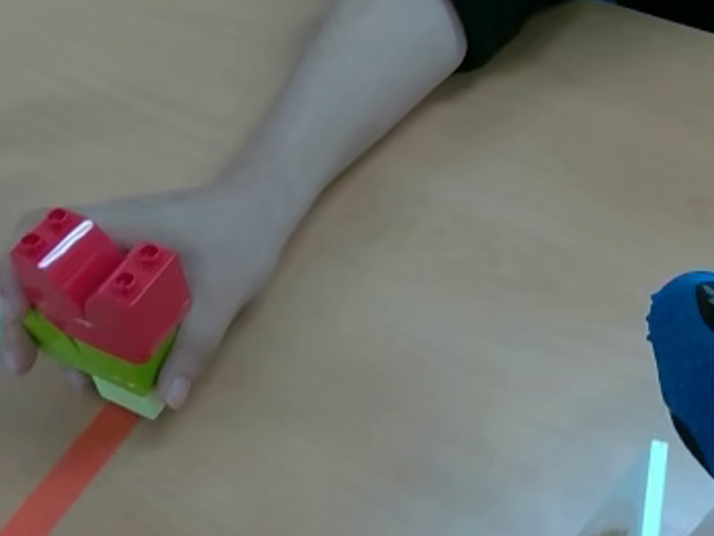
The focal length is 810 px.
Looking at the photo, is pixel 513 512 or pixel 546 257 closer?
pixel 513 512

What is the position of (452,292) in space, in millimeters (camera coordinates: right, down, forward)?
(54, 14, 454)

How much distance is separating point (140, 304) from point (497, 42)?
1.034ft

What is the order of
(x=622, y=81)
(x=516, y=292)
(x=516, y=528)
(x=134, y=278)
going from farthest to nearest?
(x=622, y=81), (x=516, y=292), (x=516, y=528), (x=134, y=278)

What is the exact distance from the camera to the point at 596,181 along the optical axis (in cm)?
51.0

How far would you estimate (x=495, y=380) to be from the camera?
1.372 ft

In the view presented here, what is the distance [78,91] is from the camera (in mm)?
559

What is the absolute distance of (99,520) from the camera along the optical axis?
371mm

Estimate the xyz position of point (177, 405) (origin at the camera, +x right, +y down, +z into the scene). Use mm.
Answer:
(-86, 66, 392)

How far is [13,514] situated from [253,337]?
0.141 m

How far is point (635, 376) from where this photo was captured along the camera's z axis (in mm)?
419

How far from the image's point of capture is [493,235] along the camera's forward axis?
482mm

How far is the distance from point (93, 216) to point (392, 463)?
0.184 meters

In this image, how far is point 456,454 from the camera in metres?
0.392

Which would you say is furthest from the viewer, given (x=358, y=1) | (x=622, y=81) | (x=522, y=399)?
(x=622, y=81)

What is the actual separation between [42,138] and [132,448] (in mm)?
239

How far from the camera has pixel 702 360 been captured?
99mm

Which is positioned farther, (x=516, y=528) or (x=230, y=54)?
(x=230, y=54)

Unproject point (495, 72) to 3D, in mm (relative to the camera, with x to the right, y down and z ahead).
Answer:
(100, -141, 577)

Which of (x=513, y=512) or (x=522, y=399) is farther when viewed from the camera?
(x=522, y=399)

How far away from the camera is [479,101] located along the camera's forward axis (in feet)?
1.830

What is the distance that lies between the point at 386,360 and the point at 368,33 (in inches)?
7.75

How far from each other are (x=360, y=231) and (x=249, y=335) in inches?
3.77
